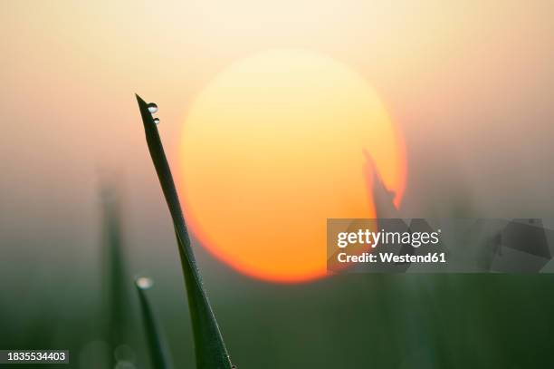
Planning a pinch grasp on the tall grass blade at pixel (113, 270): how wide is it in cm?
0.5 cm
